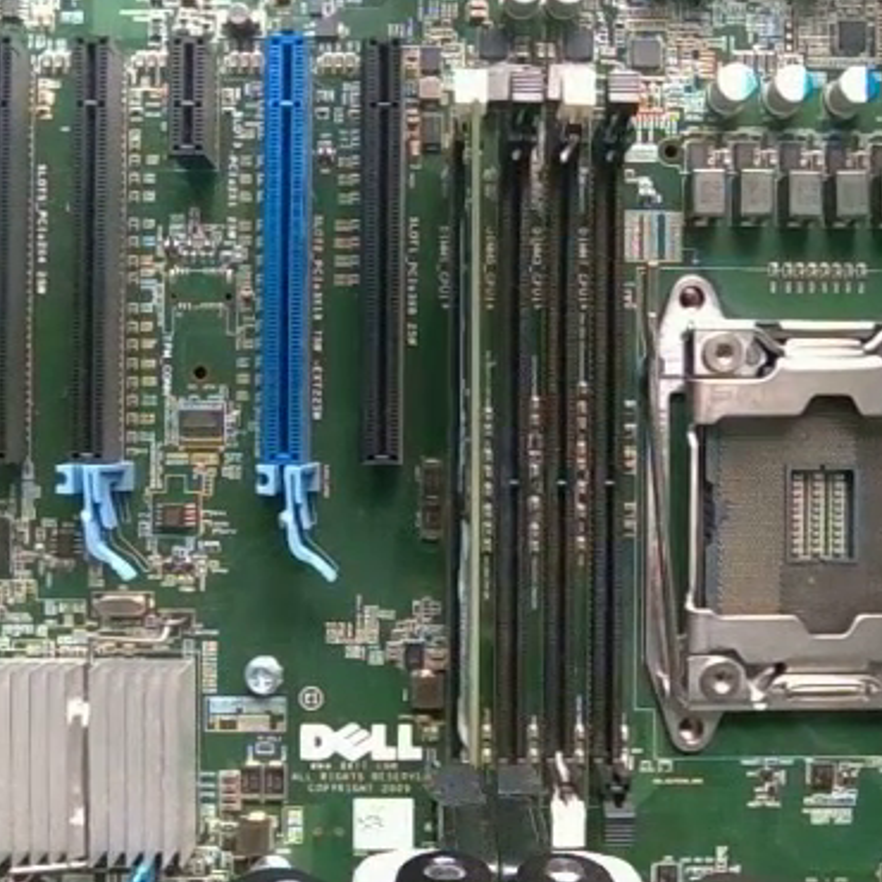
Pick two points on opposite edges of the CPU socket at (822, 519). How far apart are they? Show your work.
Real size ≈ 8.3 cm
Opposite edges: (822, 323), (822, 709)
Size in pixels = 709 − 323 = 386 px
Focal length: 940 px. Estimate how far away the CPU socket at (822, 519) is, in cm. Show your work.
Depth = focal length × real size / size in pixels = 940 × 8.3 / 386 = 20.2 cm
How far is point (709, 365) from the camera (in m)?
0.20
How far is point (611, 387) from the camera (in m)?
0.20
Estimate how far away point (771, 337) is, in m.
0.20
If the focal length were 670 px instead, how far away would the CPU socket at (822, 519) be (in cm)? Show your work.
Depth = focal length × real size / size in pixels = 670 × 8.3 / 386 = 14.4 cm
